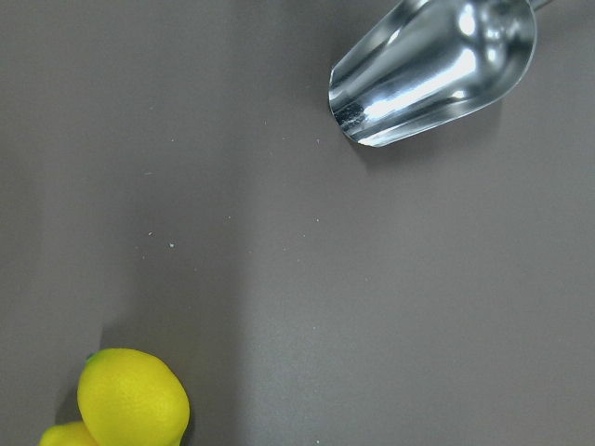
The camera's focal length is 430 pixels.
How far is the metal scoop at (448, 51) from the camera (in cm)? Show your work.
Real size ≈ 14.9 cm
Endpoints: (329, 96), (534, 19)
Size in pixels = √((534 - 329)² + (96 - 19)²) = 219 px
Depth = focal length · real size / size in pixels = 430 · 14.9 / 219 = 29.3 cm
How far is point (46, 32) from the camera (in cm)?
33.6
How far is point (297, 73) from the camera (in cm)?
33.8
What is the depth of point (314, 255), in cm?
34.5
